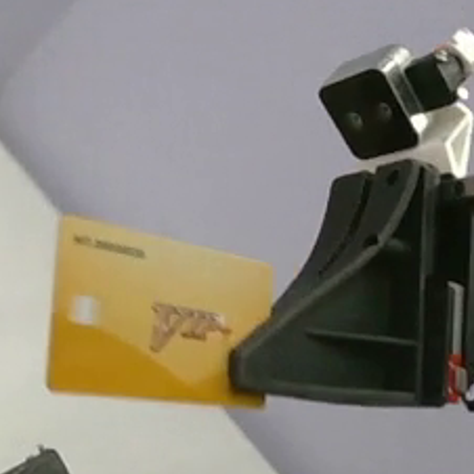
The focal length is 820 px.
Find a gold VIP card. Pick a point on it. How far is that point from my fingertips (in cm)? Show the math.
Where the fingertips would meet: at (297, 460), depth ≈ 14.9 cm
Gold VIP card: at (152, 313), depth ≈ 27.4 cm
Forward = object depth - fingertip depth = 27.4 - 14.9 = 12.5 cm
Right of the fingertips ≈ -5.4 cm
Down from the fingertips ≈ -3.3 cm
Total distance = sqrt(forward^2 + right^2 + down^2) = sqrt(12.5^2 + (-5.4)^2 + (-3.3)^2) = 14.0 cm
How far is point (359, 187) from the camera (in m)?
0.350
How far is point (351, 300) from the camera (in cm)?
31.8
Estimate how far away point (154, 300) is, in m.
0.274
